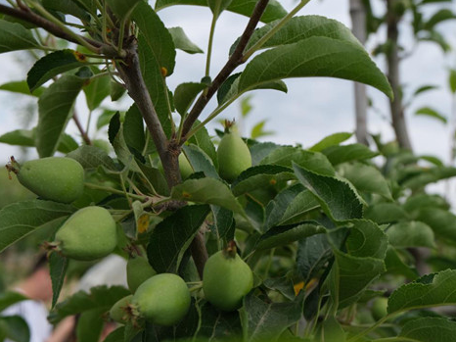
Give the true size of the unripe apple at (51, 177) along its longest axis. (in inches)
1.7
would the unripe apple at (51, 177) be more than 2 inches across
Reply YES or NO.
NO
